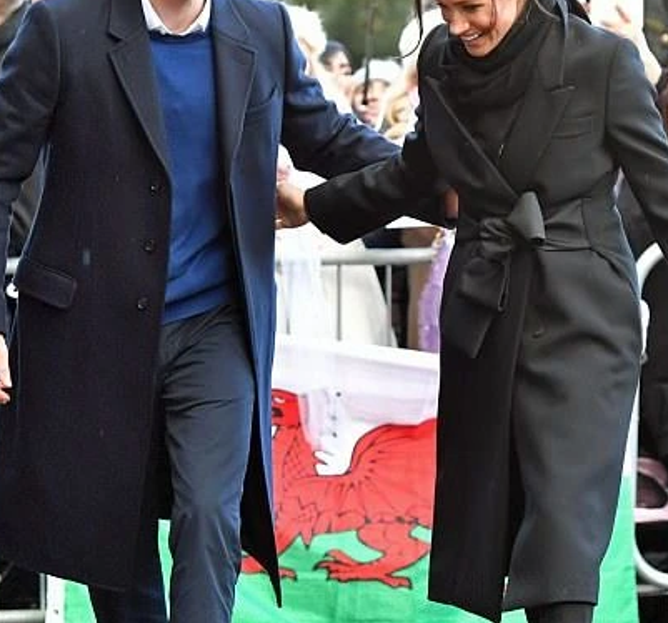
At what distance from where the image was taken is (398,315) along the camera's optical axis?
878 centimetres

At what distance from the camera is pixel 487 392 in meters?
6.16

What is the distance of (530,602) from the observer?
5990mm

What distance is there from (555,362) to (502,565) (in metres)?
0.48

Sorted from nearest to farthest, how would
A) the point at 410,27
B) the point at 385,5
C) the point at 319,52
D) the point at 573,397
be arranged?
1. the point at 573,397
2. the point at 410,27
3. the point at 319,52
4. the point at 385,5

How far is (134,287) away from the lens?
20.0ft

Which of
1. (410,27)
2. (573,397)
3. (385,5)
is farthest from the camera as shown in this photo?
(385,5)

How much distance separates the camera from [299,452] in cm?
827

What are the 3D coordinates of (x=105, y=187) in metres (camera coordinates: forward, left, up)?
(6.11, 0.51, 0.28)

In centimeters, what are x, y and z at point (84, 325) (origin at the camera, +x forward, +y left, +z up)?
(615, 57, -3)

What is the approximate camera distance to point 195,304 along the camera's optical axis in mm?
6187

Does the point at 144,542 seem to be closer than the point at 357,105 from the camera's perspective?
Yes

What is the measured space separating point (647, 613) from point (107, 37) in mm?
3677

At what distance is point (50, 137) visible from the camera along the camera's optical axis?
620 cm

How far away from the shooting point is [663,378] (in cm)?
877

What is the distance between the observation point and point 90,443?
6.19m

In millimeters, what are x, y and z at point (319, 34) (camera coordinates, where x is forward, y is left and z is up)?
(10547, 58, 1078)

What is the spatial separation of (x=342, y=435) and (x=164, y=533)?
0.62 m

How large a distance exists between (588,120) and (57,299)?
4.15 ft

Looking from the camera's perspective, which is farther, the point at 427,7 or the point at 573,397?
the point at 427,7

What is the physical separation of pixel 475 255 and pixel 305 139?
64cm

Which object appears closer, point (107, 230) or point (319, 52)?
point (107, 230)

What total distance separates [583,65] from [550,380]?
28.0 inches
